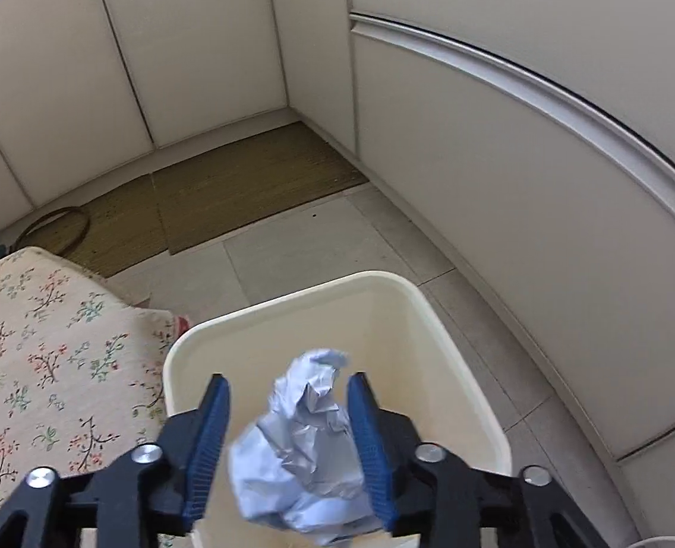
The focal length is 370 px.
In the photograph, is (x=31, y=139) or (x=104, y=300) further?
(x=31, y=139)

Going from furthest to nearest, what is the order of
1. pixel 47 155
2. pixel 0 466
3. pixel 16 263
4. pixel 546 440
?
1. pixel 47 155
2. pixel 546 440
3. pixel 16 263
4. pixel 0 466

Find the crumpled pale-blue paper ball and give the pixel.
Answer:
[302, 461]

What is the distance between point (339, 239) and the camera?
73.6 centimetres

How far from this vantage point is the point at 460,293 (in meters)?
0.64

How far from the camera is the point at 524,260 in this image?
0.44 meters

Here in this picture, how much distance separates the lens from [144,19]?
627 mm

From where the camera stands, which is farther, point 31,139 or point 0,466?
point 31,139

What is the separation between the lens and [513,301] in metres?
0.49

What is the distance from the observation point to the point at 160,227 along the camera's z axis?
0.79m

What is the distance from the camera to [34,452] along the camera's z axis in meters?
0.21

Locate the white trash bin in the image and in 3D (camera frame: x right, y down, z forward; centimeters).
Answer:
(415, 306), at (6.6, 2.7, 30.4)

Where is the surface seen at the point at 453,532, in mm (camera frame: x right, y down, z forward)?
(23, 46, 53)

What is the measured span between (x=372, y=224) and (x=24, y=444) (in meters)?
0.70

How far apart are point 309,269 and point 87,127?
0.69m

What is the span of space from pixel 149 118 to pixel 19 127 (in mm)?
364

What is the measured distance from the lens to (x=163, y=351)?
1.086 ft

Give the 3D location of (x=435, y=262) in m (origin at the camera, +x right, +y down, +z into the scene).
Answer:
(0.190, -0.024, 0.690)

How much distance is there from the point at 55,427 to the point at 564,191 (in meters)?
0.55
